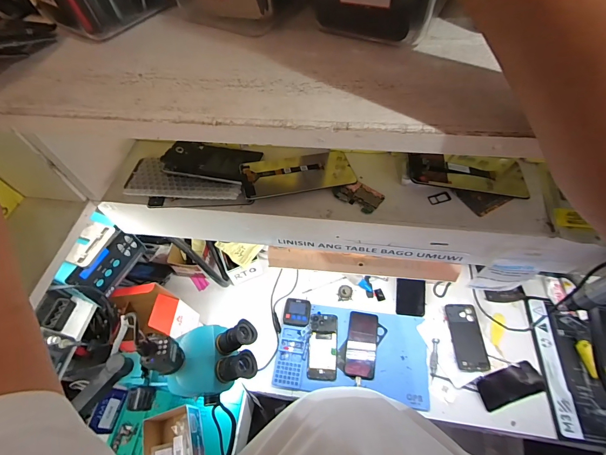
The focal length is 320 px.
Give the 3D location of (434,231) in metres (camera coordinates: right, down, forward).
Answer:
(0.179, 0.006, 0.433)

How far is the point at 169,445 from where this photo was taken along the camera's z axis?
74.4 cm

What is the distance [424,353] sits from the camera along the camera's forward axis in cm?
82.5

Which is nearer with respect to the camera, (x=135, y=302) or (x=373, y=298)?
(x=135, y=302)

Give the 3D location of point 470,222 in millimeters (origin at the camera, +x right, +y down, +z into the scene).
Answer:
(220, -7, 419)

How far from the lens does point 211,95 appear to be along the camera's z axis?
0.235m

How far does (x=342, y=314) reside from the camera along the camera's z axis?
0.882 m

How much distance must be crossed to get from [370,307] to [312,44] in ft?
2.534

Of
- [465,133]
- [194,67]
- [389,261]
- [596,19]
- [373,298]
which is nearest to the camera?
[596,19]

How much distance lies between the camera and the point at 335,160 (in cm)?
51.2

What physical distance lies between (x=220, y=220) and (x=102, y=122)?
12.67 inches

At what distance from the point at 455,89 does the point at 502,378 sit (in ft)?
2.672

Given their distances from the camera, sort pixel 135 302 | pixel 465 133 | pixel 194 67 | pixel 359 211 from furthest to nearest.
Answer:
pixel 135 302 > pixel 359 211 > pixel 194 67 > pixel 465 133

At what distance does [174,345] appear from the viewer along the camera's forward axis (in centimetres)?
54.8

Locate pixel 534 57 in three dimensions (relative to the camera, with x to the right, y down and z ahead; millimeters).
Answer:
(102, -75, 140)

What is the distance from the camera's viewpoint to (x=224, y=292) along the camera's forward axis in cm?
94.3

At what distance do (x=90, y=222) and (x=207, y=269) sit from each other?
0.255 metres

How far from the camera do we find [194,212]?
0.529 m

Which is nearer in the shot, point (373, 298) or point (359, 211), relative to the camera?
point (359, 211)

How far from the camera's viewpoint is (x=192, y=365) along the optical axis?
1.945ft

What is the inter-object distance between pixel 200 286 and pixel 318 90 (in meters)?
0.848

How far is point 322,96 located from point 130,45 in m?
0.186

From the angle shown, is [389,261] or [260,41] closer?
[260,41]
